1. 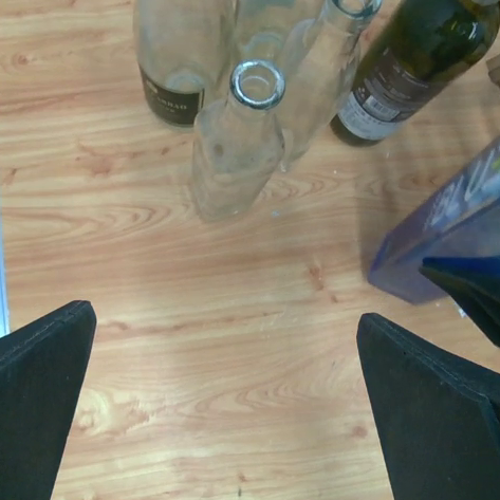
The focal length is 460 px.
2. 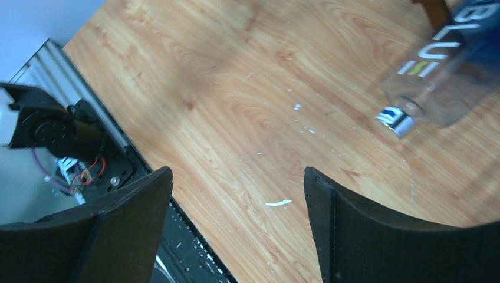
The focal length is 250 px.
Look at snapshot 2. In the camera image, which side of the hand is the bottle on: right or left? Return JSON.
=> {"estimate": "right"}
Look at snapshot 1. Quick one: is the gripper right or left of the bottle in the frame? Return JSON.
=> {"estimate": "left"}
